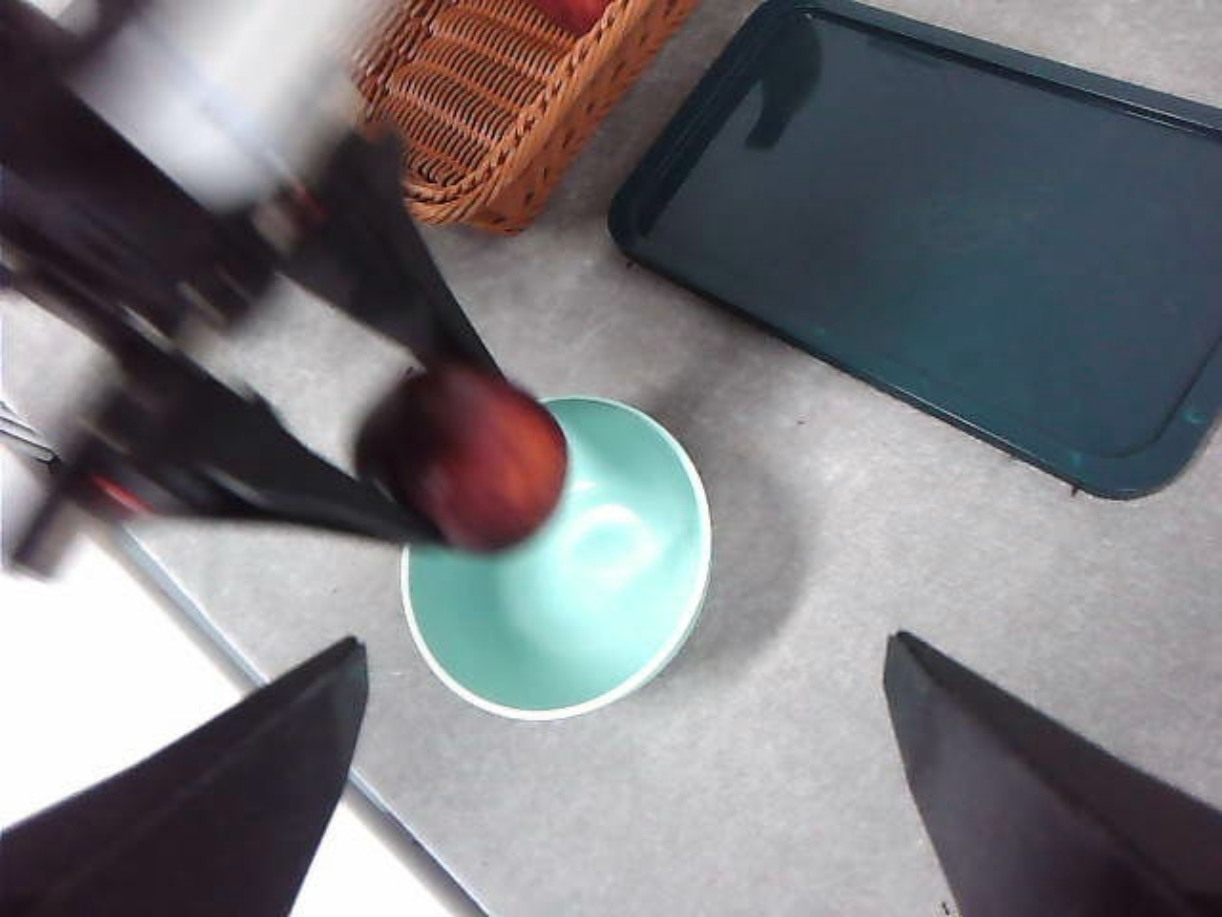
gripper opening for the plum at (464, 455) ... 5.4 centimetres
range to the plum at (464, 455) ... 22.4 centimetres
depth of the dark tray at (936, 249) ... 36.2 centimetres
